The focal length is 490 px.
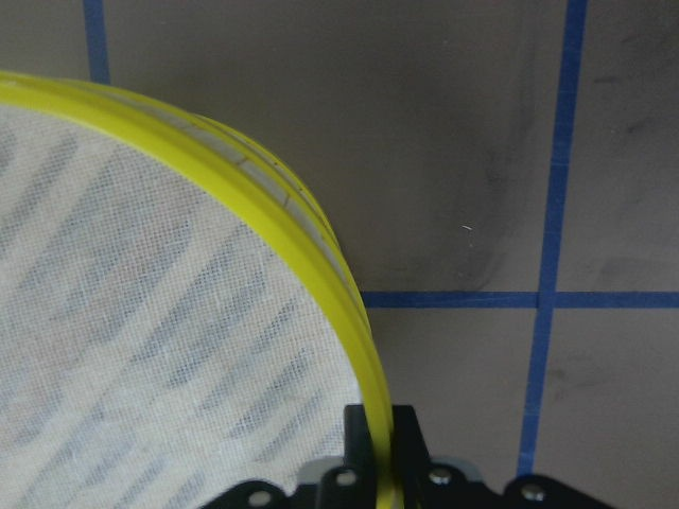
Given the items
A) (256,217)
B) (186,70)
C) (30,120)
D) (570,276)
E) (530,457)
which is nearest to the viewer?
(256,217)

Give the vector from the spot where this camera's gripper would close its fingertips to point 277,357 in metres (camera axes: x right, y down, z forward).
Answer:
(-0.033, -0.025, 0.002)

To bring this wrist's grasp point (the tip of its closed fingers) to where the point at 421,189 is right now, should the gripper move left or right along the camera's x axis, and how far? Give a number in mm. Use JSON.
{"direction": "right", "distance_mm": 30}

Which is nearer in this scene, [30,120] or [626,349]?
[30,120]

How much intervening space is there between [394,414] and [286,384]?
38mm

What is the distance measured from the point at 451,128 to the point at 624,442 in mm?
223

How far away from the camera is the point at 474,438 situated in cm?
30.4

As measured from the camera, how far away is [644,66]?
0.814 ft

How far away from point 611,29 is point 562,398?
0.207 metres

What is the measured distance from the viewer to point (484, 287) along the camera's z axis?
0.916 feet

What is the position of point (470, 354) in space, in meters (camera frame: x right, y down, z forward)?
(0.074, 0.061, 0.290)

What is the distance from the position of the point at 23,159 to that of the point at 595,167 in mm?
257

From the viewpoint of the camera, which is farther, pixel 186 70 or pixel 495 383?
pixel 495 383

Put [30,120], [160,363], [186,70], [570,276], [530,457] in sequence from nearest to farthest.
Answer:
[30,120], [160,363], [186,70], [570,276], [530,457]

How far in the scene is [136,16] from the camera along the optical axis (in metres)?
0.245

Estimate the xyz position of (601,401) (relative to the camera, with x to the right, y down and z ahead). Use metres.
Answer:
(0.155, 0.091, 0.297)

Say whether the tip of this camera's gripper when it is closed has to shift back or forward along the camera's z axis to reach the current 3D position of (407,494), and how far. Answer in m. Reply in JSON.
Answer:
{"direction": "back", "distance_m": 0.039}

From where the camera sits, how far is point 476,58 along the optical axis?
0.248m

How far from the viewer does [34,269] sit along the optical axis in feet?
0.498

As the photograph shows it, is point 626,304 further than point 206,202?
Yes

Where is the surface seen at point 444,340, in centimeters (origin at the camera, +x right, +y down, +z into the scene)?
(5.8, 5.3, 28.8)

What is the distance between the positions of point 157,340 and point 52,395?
4.1 cm

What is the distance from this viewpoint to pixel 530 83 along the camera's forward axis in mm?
251

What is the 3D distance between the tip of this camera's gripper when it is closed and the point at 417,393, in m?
0.144

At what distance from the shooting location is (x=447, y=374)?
0.293 m

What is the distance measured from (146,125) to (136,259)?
5.6cm

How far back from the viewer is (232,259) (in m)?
0.152
